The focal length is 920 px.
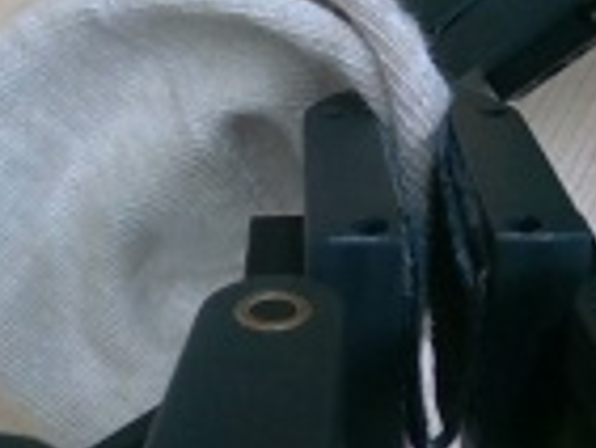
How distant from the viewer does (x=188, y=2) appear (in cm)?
10.4

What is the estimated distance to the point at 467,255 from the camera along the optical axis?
88 millimetres

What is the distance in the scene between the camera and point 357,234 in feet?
0.266

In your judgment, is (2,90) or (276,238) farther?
(2,90)

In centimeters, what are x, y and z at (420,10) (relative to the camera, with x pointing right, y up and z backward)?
(1.9, 3.3, -14.0)

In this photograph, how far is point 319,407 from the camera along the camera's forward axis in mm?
65

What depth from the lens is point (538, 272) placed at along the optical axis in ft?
0.259

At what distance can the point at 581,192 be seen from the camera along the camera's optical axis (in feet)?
0.587

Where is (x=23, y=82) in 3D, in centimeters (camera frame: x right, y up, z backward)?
(-3.4, 1.8, -11.4)

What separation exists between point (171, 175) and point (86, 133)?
12mm

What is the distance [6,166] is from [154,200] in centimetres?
2.1

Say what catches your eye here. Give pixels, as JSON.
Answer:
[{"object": "beige sock", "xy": [95, 137]}]

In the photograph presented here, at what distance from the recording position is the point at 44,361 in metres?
0.133

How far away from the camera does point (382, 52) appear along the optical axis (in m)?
0.105

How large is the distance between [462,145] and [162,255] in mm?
54
